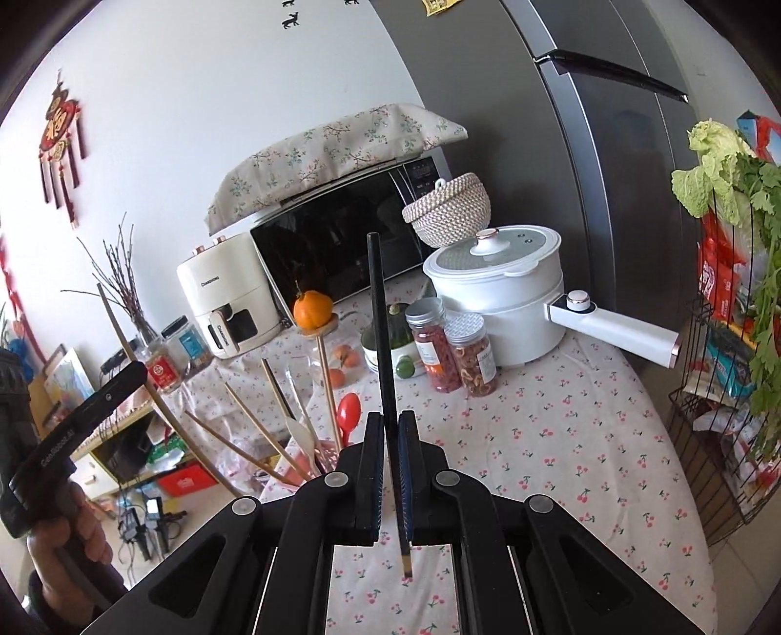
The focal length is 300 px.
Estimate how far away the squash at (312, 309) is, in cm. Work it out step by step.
True size ≈ 7.4 cm
Opposite edges: (310, 330), (315, 290)
Size in pixels = sqrt((315 - 310)^2 + (330 - 290)^2) = 40 px
Depth = focal length * true size / size in pixels = 300 * 7.4 / 40 = 55.5 cm
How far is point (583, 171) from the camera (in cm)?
40.9
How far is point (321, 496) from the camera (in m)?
0.069
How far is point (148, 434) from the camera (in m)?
0.764
